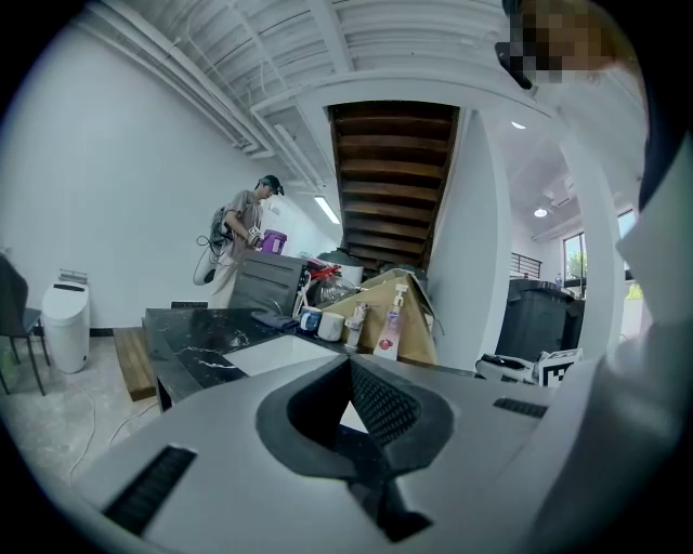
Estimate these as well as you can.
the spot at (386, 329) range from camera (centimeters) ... 52
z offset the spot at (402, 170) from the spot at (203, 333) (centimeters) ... 120
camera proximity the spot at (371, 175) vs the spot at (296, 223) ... spot at (371, 175)
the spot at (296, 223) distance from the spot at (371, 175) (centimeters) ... 200
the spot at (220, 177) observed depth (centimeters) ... 159
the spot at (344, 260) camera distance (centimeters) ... 159
